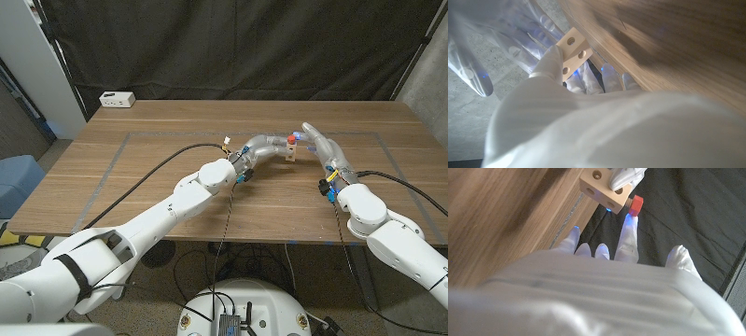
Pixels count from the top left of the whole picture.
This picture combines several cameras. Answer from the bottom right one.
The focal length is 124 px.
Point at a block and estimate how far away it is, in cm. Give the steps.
Position in the image: (606, 185)
Opposite edges: (582, 172), (626, 201)
Span in the image = √((626 - 582)² + (201 - 172)²) = 53 px
True span ≈ 5.4 cm
Depth = focal length × true span / span in the image = 124 × 5.4 / 53 = 12.6 cm
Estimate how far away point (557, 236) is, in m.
0.372
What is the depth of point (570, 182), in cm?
28.3
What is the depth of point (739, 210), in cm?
70.0
